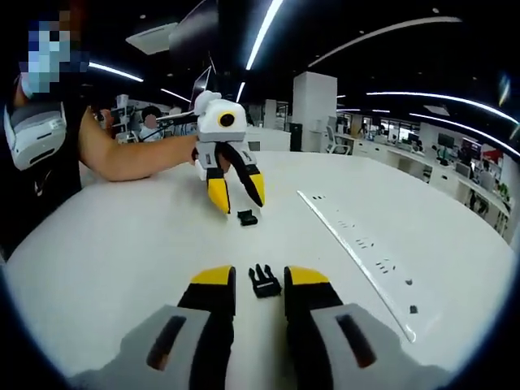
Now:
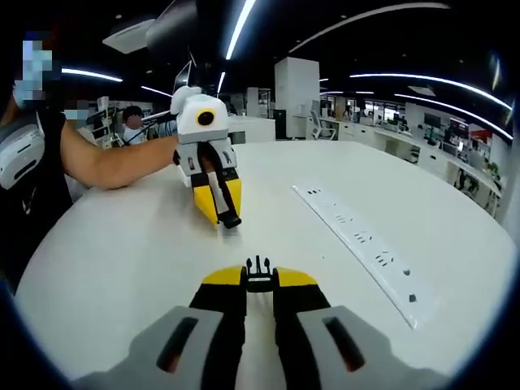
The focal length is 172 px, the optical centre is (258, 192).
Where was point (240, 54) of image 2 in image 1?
[260, 65]
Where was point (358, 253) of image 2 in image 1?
[358, 258]
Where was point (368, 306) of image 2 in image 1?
hidden
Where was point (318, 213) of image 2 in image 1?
[321, 217]
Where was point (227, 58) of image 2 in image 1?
[247, 68]
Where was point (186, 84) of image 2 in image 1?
[205, 90]
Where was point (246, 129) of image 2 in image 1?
[261, 140]
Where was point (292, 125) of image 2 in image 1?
[308, 140]
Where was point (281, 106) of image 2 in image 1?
[298, 120]
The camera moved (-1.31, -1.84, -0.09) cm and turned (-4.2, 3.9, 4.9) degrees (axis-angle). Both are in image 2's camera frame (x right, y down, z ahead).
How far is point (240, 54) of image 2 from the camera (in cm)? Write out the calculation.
In image 1: (260, 65)
Lens distortion: too large to triangulate
Estimated depth ≈ 354.9 cm
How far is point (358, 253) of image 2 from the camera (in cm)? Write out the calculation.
In image 1: (358, 258)
Lens distortion: too large to triangulate
Estimated depth ≈ 15.8 cm
